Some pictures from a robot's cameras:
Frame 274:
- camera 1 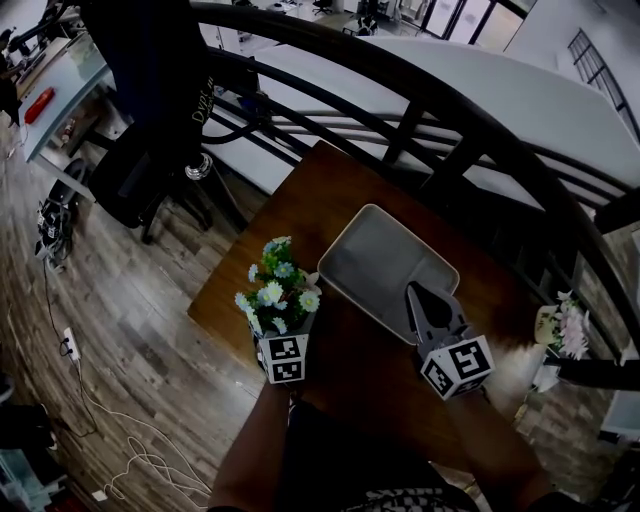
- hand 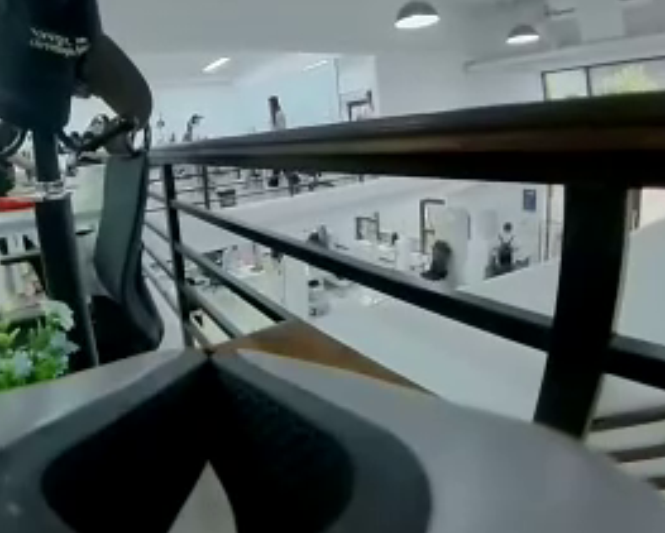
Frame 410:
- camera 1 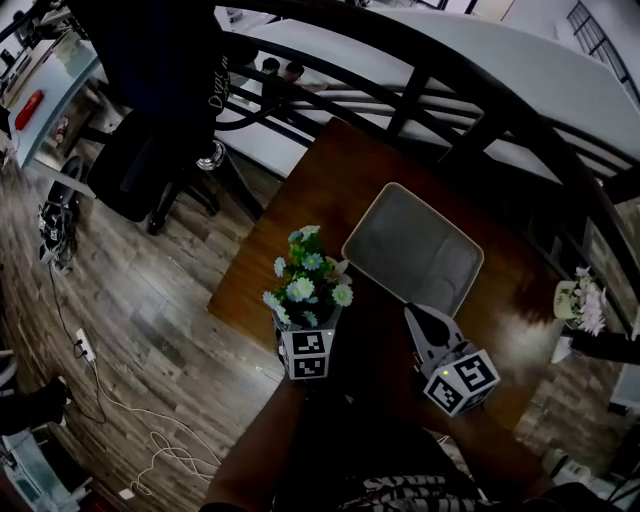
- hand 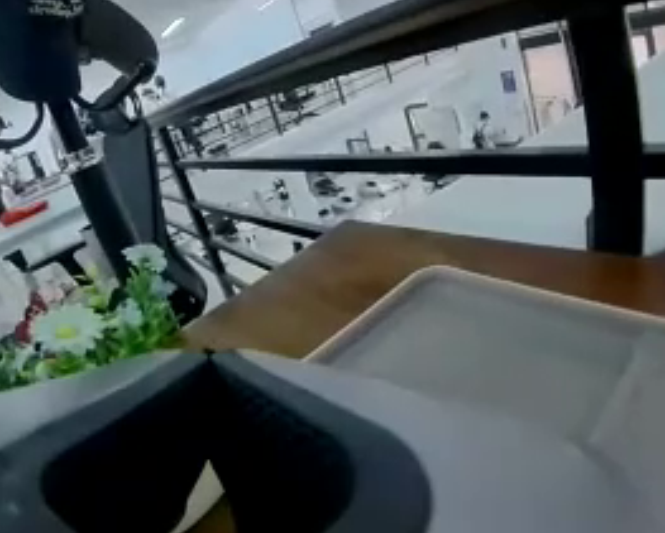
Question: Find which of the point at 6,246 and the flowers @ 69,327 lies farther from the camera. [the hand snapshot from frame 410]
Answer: Between the point at 6,246 and the flowers @ 69,327, the more distant from the lens is the point at 6,246.

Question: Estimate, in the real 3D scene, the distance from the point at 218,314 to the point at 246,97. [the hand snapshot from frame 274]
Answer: The point at 218,314 and the point at 246,97 are 13.5 ft apart.

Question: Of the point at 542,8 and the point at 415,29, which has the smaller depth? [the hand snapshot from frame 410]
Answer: Out of the point at 542,8 and the point at 415,29, closest to the camera is the point at 542,8.

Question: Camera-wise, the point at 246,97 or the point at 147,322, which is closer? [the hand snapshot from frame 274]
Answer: Of the two, the point at 246,97 and the point at 147,322, the one nearest the camera is the point at 147,322.

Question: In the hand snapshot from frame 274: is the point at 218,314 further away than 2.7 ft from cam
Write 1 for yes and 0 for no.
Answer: 1

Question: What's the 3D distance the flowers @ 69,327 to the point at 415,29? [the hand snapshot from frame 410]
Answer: The vector from the flowers @ 69,327 to the point at 415,29 has a length of 1.6 ft.

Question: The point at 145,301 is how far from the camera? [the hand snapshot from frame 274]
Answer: The point at 145,301 sits 3.6 ft from the camera.

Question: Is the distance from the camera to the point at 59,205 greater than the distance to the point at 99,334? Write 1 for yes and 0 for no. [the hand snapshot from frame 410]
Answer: 1

